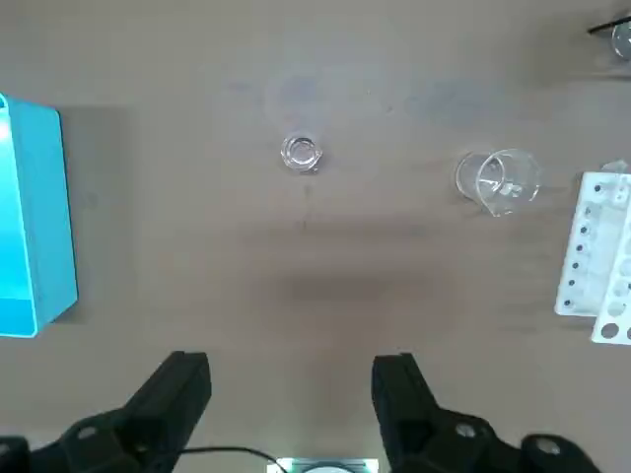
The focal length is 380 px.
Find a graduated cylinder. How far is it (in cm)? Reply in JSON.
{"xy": [498, 181], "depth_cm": 55.1}
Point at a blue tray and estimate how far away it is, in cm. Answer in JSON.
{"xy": [36, 225], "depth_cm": 52.4}
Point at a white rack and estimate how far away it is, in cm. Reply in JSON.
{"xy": [595, 271], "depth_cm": 55.1}
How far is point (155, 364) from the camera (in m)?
0.64
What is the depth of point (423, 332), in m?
0.61
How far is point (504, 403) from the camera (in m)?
0.64
